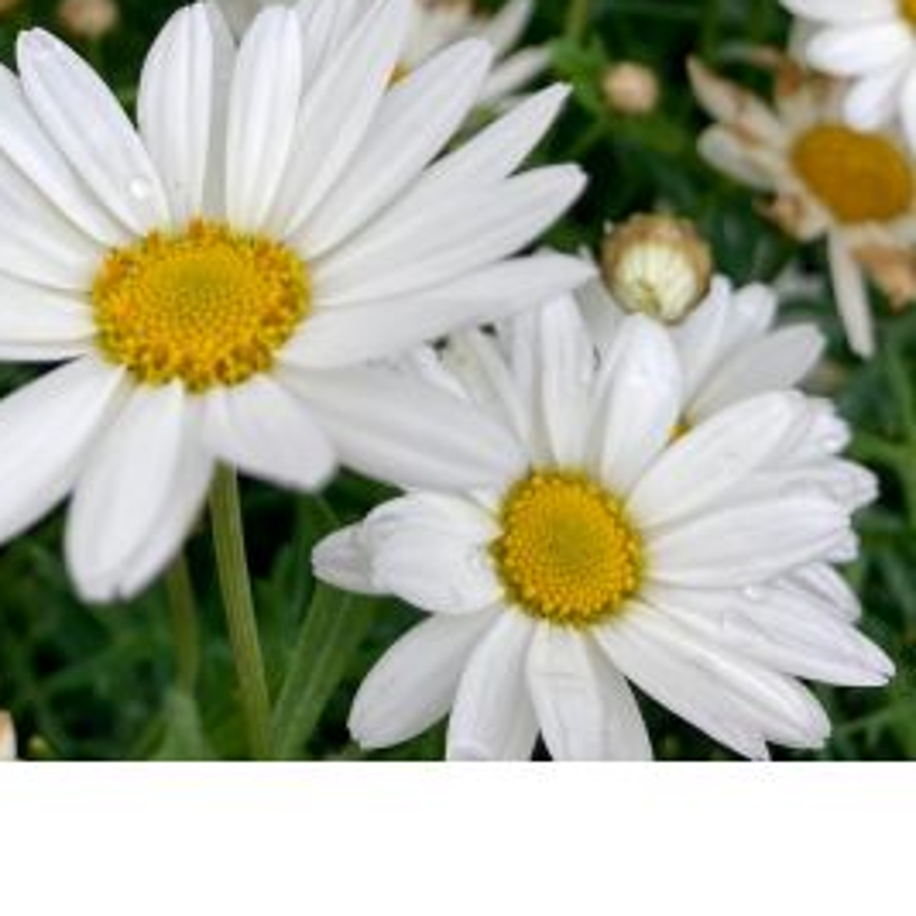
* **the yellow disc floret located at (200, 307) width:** 0.6 in
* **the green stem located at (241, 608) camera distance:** 9.3 in
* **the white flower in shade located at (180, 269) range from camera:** 9.5 in
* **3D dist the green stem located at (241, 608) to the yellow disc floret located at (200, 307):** 0.9 in
